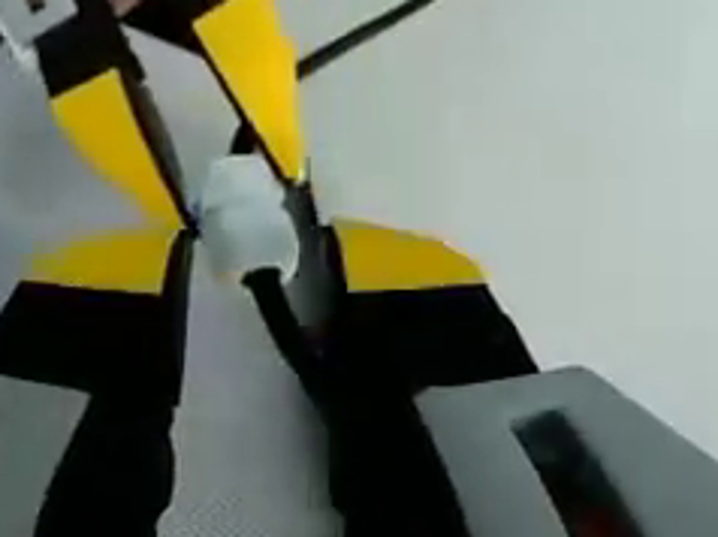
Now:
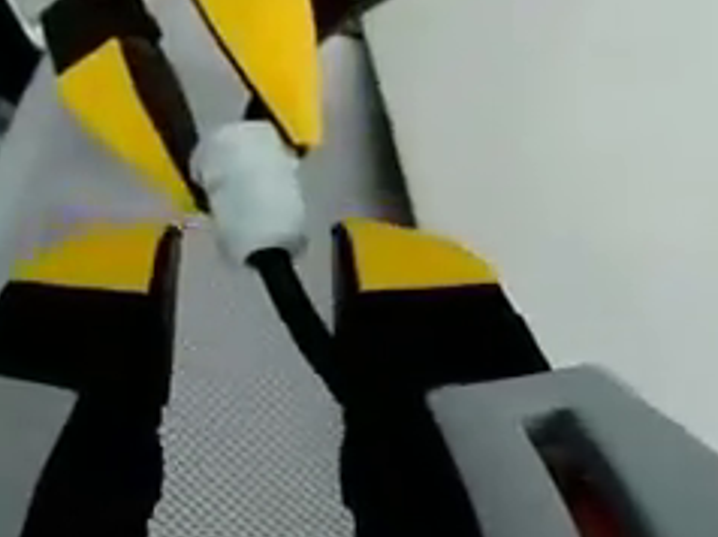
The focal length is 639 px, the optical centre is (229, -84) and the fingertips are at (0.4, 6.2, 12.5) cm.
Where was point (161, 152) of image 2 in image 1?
[155, 178]
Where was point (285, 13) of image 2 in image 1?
[276, 62]
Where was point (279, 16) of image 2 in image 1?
[271, 65]
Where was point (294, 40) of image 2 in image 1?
[282, 87]
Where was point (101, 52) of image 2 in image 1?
[99, 81]
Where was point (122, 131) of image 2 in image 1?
[114, 155]
